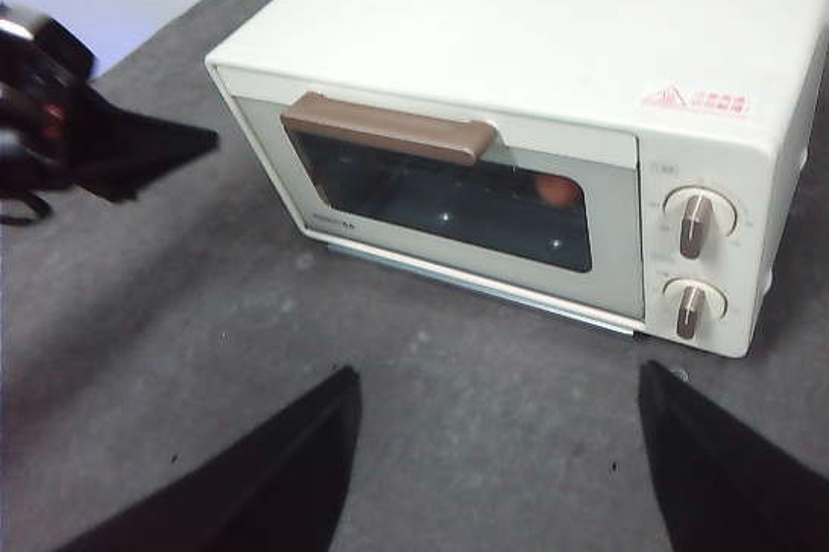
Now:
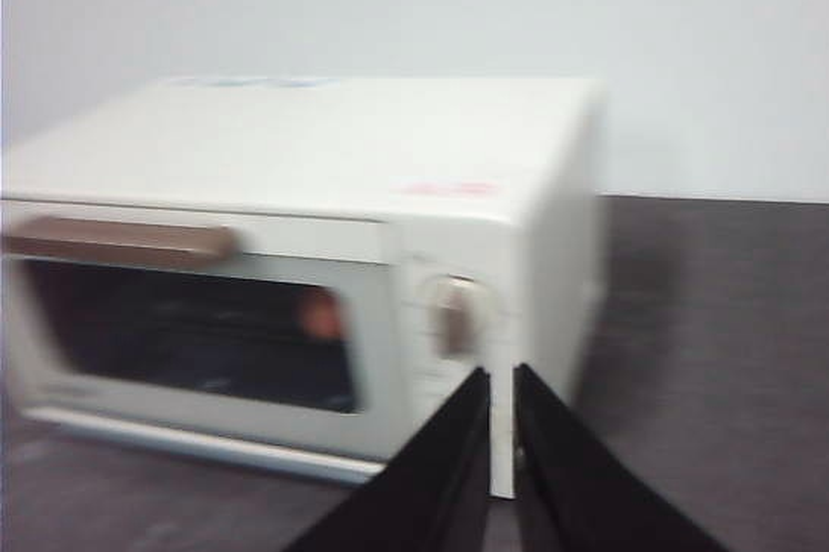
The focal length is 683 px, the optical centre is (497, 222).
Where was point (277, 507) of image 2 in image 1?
[510, 329]
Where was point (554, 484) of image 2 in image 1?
on the gripper
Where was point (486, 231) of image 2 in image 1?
[739, 154]
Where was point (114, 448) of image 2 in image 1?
[371, 265]
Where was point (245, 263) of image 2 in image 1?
[496, 151]
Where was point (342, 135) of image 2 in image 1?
[578, 19]
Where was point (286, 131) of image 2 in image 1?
[521, 9]
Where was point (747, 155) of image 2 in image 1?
out of view
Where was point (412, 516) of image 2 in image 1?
on the gripper
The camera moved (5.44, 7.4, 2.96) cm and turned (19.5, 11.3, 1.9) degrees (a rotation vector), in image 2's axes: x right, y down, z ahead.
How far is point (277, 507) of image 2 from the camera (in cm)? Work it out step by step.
Match in image 1: (510, 329)
Lens distortion: small
With the camera's turn undone = (510, 329) rotated by (-19.5, -11.3, -1.9) degrees = (374, 598)
Parallax in x = 374 - 277 = 97 px
Pixels from centre = 374 - 497 = -123 px
Depth = (focal length · move right - pixels from centre · move ahead) / parallax = (683 · 5.44 - (-123) · 2.96) / 97 = (3715.52 - (-364.08)) / 97 = 4079.6 / 97 = 42.1 cm
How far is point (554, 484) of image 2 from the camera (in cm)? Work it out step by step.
Match in image 1: it moves with the camera, so can't triangulate
Depth ≈ 8.0 cm
